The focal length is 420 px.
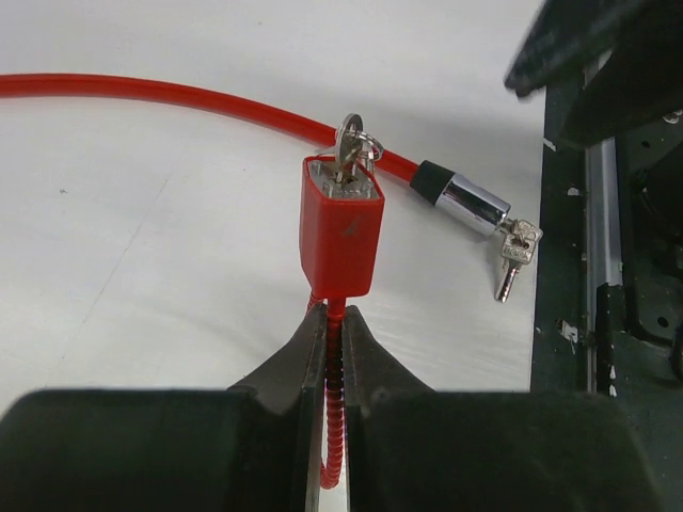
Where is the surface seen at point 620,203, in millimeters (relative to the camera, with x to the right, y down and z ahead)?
(189, -40, 280)

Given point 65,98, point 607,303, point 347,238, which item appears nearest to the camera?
point 347,238

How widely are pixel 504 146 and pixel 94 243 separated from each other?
0.277m

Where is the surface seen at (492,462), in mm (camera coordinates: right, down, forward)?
(11, 15, 30)

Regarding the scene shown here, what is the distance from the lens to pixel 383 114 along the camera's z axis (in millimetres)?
303

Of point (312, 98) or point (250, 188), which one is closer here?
point (250, 188)

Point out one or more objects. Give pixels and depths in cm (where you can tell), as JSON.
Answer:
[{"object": "chrome barrel", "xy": [470, 204], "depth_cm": 25.0}, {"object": "red cable", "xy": [215, 101]}, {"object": "key", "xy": [349, 144], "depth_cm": 10.9}]

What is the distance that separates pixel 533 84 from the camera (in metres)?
0.110

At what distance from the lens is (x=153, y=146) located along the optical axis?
272mm

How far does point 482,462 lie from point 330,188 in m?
0.083

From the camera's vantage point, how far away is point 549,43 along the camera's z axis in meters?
0.107

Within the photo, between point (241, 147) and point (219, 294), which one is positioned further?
point (241, 147)

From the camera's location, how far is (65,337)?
0.697 ft

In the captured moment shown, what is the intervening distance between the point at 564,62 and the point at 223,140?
0.738 ft

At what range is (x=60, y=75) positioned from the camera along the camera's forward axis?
0.281 metres

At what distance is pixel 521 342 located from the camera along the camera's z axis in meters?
0.233

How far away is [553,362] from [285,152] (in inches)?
8.47

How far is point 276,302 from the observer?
0.231m
